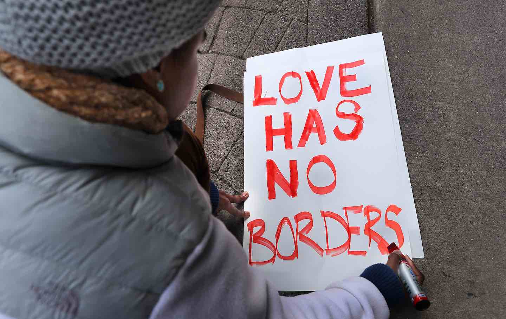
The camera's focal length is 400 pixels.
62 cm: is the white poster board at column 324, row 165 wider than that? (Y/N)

N

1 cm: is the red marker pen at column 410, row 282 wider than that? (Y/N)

Y

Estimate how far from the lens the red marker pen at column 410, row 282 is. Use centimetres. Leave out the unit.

76.9

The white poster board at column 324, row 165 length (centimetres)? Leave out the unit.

55.5

